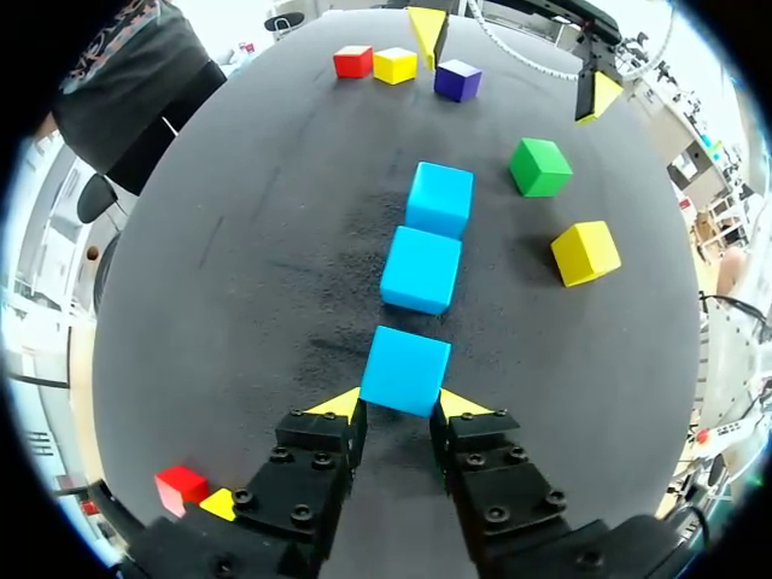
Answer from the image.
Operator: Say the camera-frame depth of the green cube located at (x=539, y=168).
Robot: Depth: 123 mm.
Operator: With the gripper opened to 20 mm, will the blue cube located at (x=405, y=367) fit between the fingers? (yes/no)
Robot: No.
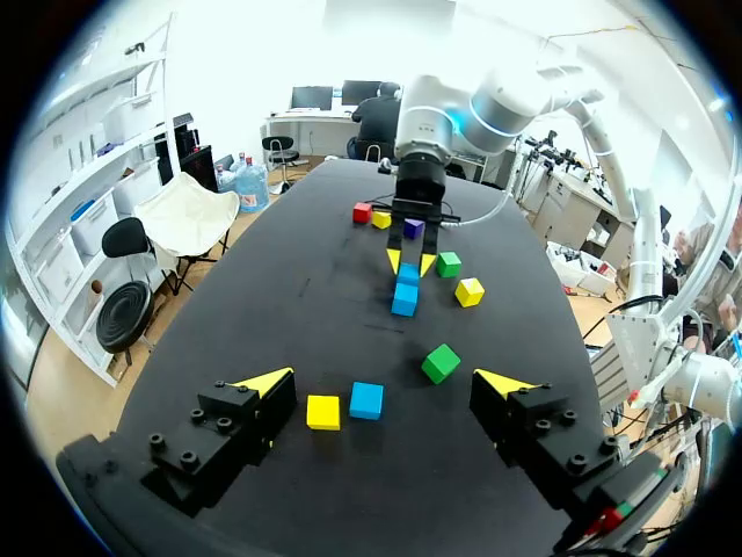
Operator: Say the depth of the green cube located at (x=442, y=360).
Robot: Depth: 260 mm.
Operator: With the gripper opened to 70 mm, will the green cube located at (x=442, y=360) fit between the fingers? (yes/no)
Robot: Yes.
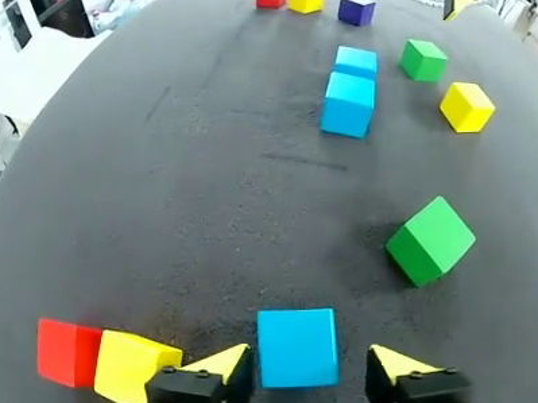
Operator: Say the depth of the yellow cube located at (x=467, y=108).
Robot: Depth: 174 mm.
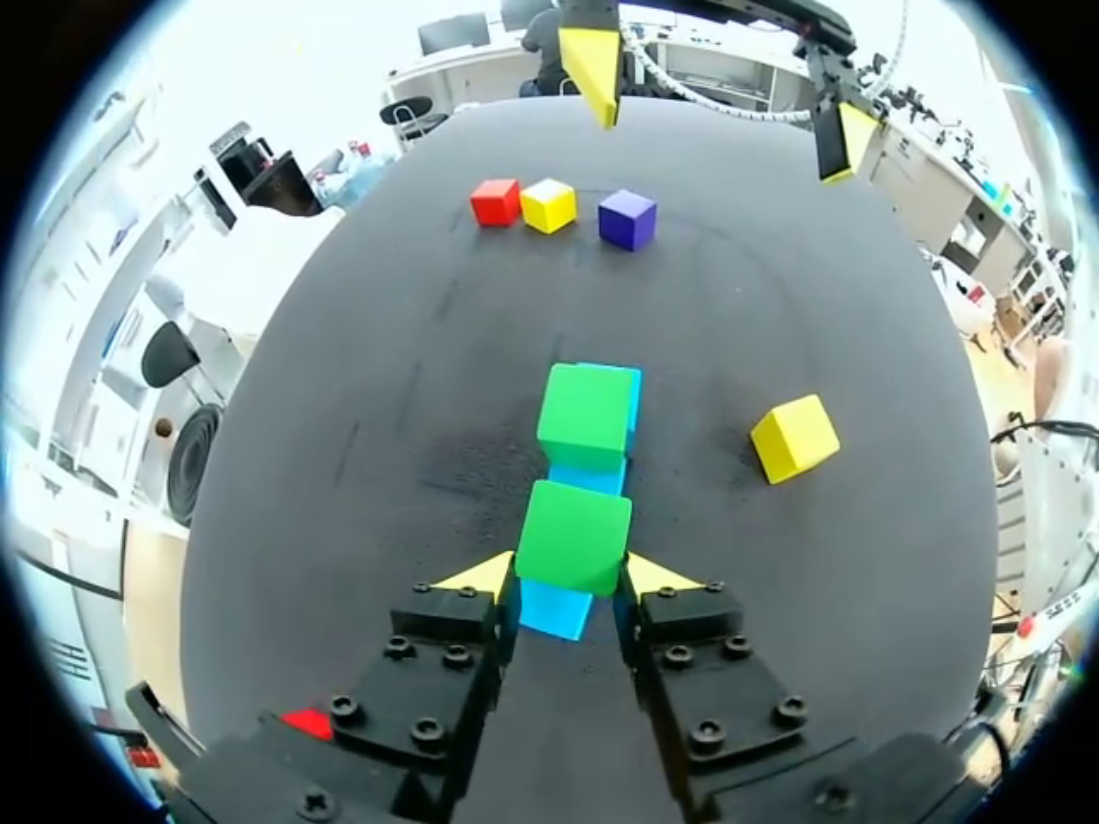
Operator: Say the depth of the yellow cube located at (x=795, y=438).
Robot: Depth: 140 mm.
